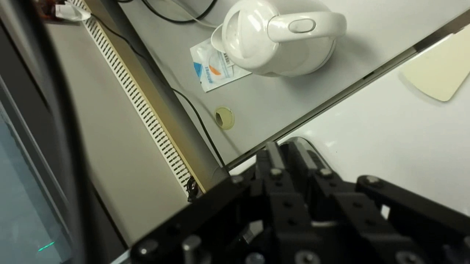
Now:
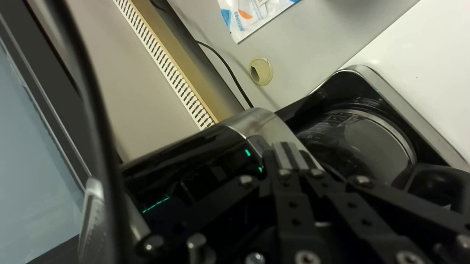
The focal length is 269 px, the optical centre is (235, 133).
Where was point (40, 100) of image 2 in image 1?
[26, 139]
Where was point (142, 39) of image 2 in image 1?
[122, 82]
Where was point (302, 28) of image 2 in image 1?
[260, 91]
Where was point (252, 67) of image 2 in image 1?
[217, 113]
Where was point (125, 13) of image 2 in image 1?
[106, 57]
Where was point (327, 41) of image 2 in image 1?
[279, 105]
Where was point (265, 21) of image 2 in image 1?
[231, 80]
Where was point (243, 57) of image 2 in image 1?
[210, 103]
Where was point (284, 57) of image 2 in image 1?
[244, 110]
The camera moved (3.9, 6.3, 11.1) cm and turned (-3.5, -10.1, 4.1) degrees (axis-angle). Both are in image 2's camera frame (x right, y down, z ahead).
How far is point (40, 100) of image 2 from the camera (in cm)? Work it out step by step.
In image 1: (26, 139)
Lens distortion: small
Corrected for the turn = (26, 139) rotated by (3.5, 10.1, -4.1) degrees = (94, 135)
Parallax in x = 94 - 40 = 54 px
Pixels from centre = 94 - 235 = -141 px
Depth = (focal length * move right - pixels from centre * move ahead) / parallax = (269 * 3.9 - (-141) * 11.1) / 54 = (1049.1 - (-1565.1)) / 54 = 2614.2 / 54 = 48.4 cm
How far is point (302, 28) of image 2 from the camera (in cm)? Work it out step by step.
In image 1: (260, 91)
Lens distortion: small
Corrected for the turn = (260, 91) rotated by (3.5, 10.1, -4.1) degrees = (306, 69)
Parallax in y = 69 - 28 = 41 px
Pixels from centre = 69 - 133 = -64 px
Depth = (focal length * move down - pixels from centre * move ahead) / parallax = (269 * 6.3 - (-64) * 11.1) / 41 = (1694.7 - (-710.4)) / 41 = 2405.1 / 41 = 58.7 cm
